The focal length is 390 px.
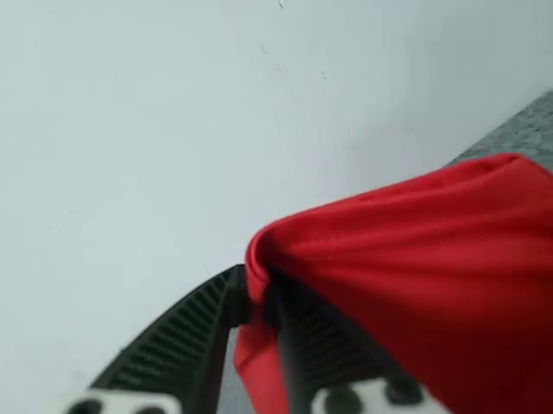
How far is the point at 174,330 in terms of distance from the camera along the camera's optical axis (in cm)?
9.8

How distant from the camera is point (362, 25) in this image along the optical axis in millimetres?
255

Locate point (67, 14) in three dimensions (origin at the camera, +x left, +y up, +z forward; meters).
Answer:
(0.121, 0.113, 0.228)

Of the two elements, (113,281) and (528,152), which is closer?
(528,152)

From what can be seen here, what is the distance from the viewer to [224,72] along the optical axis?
257 mm

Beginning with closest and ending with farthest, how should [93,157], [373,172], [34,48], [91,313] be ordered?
[34,48], [93,157], [373,172], [91,313]

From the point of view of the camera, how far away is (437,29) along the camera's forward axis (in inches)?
10.55

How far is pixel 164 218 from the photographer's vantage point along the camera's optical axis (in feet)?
1.02

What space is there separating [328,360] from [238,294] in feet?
0.14

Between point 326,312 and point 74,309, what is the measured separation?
1.068 feet

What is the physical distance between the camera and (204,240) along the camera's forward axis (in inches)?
13.06

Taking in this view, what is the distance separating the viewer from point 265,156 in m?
0.29

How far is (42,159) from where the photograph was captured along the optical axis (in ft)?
0.89

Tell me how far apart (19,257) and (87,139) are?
124mm

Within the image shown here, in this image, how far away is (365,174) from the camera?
1.053ft

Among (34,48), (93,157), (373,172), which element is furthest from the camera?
(373,172)

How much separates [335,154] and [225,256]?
13.2cm

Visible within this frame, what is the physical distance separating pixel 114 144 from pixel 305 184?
0.14m

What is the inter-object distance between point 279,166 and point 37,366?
33.0 cm

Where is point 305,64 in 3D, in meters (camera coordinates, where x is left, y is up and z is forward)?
(-0.020, 0.096, 0.261)

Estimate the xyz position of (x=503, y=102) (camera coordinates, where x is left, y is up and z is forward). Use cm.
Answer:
(-17.6, 8.2, 30.3)

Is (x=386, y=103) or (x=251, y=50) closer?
(x=251, y=50)
